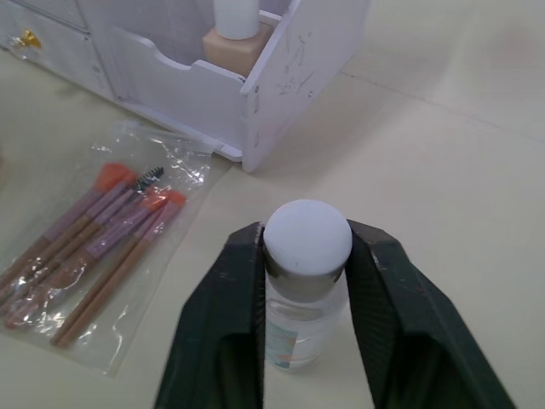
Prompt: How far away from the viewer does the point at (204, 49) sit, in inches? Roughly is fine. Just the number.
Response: 8

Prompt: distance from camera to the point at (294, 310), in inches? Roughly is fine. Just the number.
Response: 4

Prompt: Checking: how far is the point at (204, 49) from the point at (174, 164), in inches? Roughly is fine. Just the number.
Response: 3

